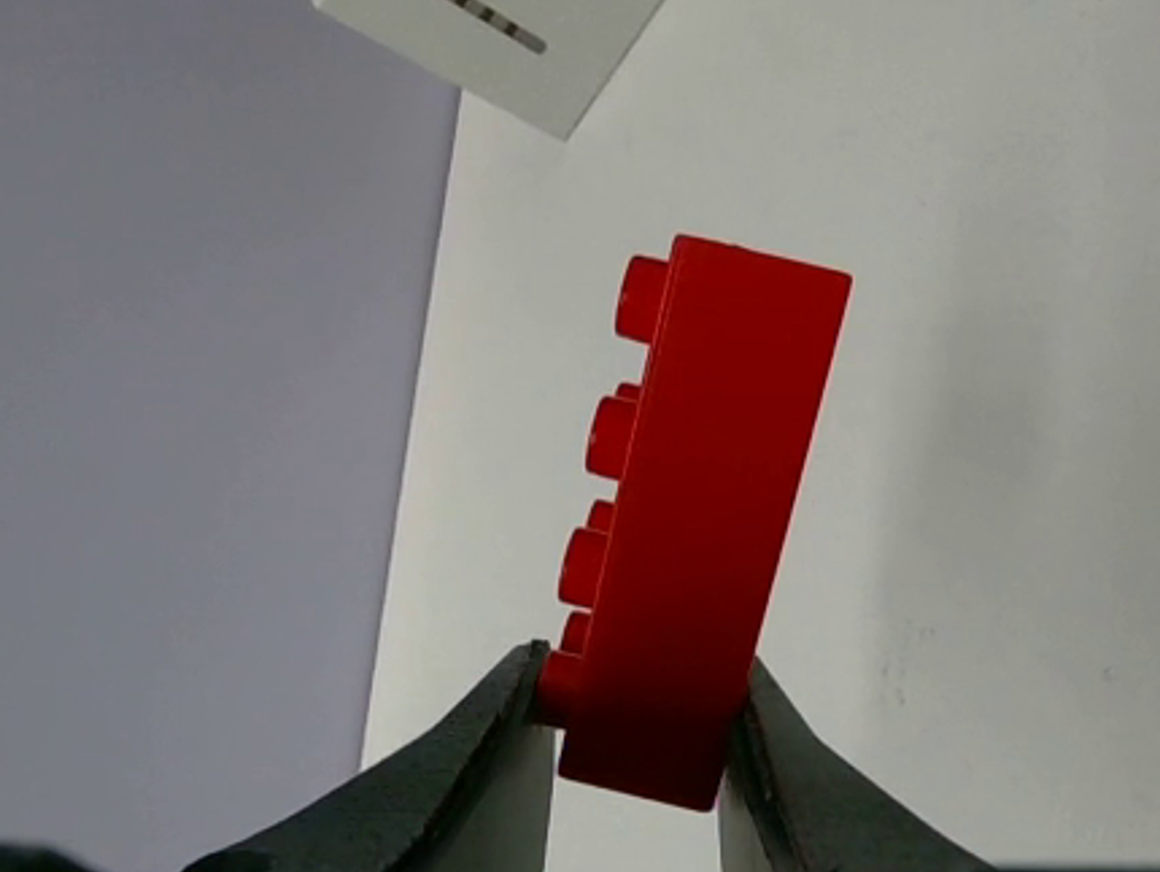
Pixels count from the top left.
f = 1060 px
- Sanity check: how long is the red brick near x=708, y=487 really?
- about 63 mm
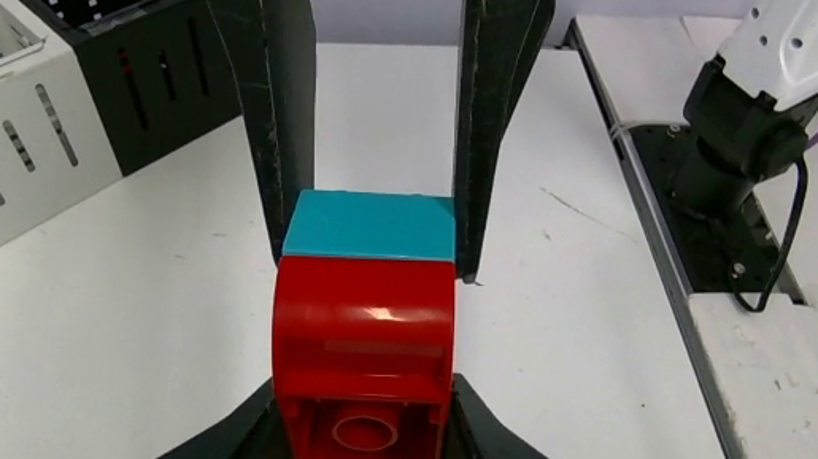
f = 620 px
- Sanity check: how long is the teal brick near x=369, y=226 really?
- about 31 mm
